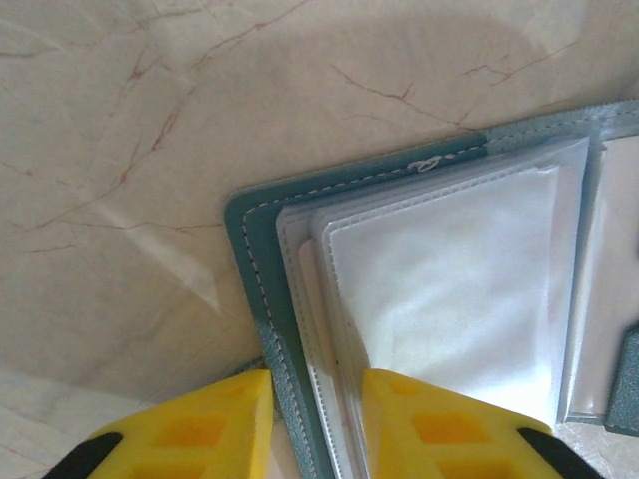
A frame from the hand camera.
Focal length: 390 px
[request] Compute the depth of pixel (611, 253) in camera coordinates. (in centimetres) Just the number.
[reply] 10.0
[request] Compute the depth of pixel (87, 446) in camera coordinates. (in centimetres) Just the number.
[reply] 5.9
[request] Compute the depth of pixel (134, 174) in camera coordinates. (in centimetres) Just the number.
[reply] 7.2
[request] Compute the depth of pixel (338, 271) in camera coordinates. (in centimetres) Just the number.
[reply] 7.8
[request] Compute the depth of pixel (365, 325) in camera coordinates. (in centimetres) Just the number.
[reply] 8.4
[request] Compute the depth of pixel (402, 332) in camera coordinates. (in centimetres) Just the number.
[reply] 8.8
